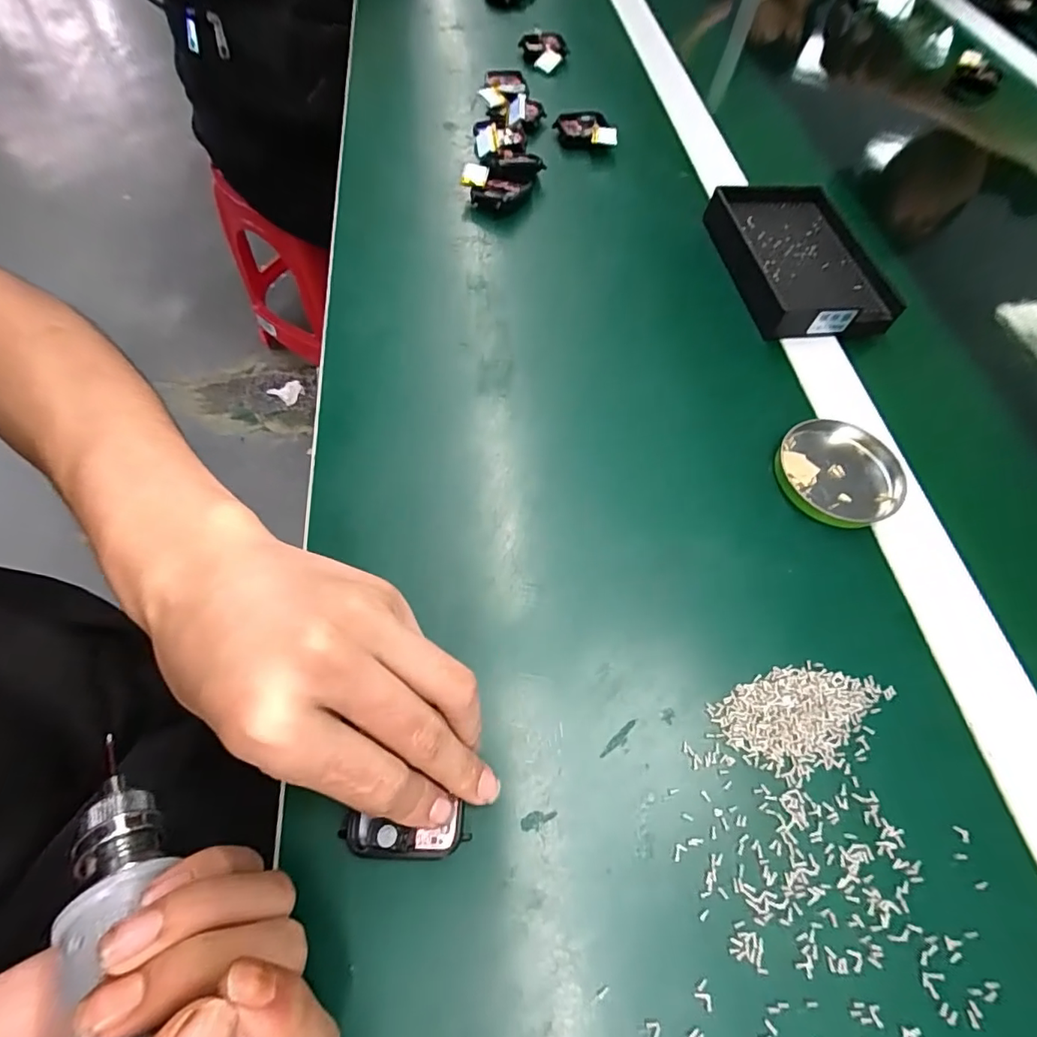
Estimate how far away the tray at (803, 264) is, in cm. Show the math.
Edges: (740, 186), (849, 338)
Actual size: about 13.5 cm
Apparent size = sqrt((849 - 740)^2 + (338 - 186)^2) = 187 px
Focal length: about 500 px
Distance = focal length * actual size / apparent size = 500 * 13.5 / 187 = 36.1 cm
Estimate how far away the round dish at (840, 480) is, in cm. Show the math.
Edges: (773, 472), (904, 472)
Actual size: about 7.3 cm
Apparent size = 904 - 773 = 131 px
Distance = focal length * actual size / apparent size = 500 * 7.3 / 131 = 27.9 cm
